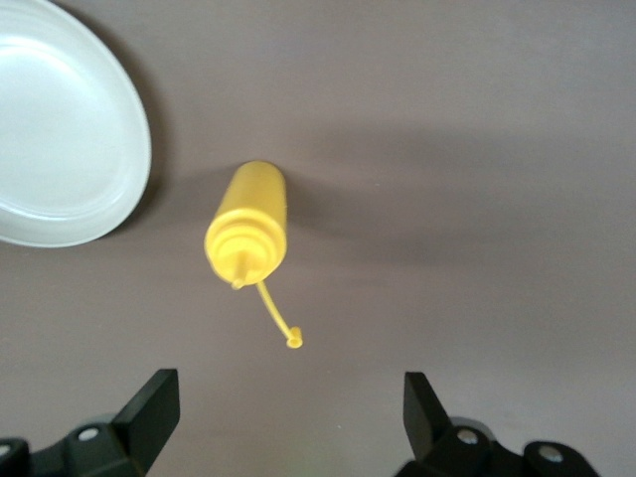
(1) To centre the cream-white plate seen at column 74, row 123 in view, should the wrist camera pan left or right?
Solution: left
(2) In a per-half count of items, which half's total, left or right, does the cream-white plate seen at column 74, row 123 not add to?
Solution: right
